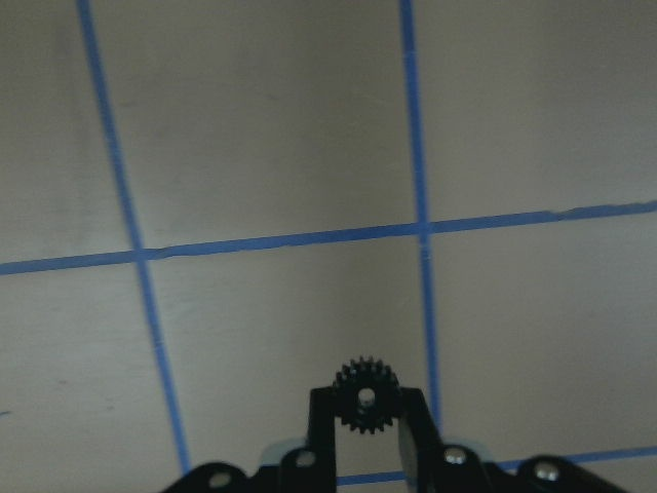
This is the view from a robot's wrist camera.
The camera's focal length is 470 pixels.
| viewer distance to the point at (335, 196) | 388 millimeters |
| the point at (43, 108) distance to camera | 368 millimeters |
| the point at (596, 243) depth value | 400 millimeters |
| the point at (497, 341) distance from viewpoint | 422 millimeters |
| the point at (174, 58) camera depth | 360 millimeters |
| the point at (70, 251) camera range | 397 millimeters |
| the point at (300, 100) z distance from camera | 369 millimeters |
